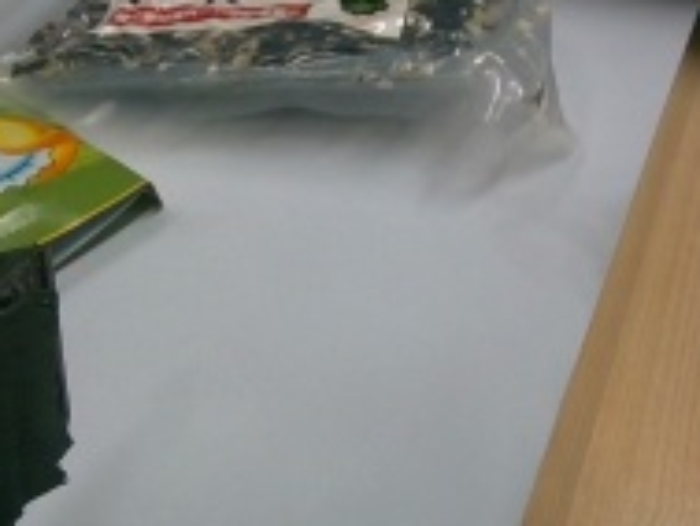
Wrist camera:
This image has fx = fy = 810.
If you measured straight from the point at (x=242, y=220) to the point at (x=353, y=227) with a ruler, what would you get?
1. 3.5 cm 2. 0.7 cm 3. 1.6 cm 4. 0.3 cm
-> 1
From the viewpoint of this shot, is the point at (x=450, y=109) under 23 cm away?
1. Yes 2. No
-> 2
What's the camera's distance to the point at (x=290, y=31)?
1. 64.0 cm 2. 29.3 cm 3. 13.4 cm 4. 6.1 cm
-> 2
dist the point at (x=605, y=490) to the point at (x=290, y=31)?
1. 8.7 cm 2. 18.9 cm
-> 2
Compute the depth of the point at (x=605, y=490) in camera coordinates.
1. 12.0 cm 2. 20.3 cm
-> 2
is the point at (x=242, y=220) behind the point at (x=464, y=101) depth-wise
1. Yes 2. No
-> 2
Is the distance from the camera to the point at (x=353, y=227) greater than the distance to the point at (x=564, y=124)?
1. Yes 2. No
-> 2
